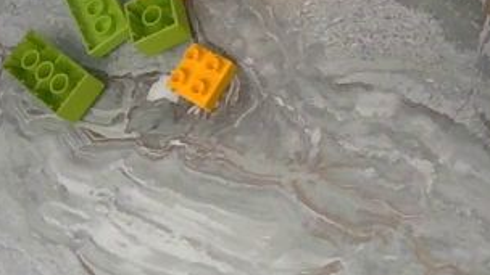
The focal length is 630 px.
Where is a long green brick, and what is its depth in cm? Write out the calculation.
Pixel: (55, 74)
Edge pixels: (37, 98), (67, 57)
Apparent span = √((67 - 37)² + (98 - 57)²) = 51 px
Real span ≈ 3.2 cm
Distance from the camera = focal length × real span / apparent span = 630 × 3.2 / 51 = 39.5 cm
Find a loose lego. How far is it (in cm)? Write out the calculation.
Pixel: (142, 23)
Edge pixels: (131, 32), (186, 10)
Apparent span = √((186 - 131)² + (32 - 10)²) = 59 px
Real span ≈ 3.6 cm
Distance from the camera = focal length × real span / apparent span = 630 × 3.6 / 59 = 38.4 cm
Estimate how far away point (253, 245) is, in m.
0.333
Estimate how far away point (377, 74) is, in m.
0.346
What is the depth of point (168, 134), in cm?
37.4
